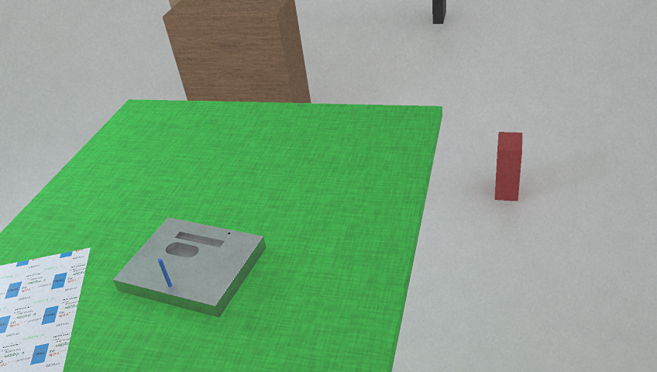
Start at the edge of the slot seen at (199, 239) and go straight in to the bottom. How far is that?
1 cm.
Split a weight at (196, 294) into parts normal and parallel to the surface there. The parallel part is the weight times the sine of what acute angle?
0 degrees.
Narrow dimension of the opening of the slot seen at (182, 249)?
3 cm.
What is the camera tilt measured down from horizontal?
37 degrees.
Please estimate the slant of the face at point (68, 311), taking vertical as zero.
90 degrees.
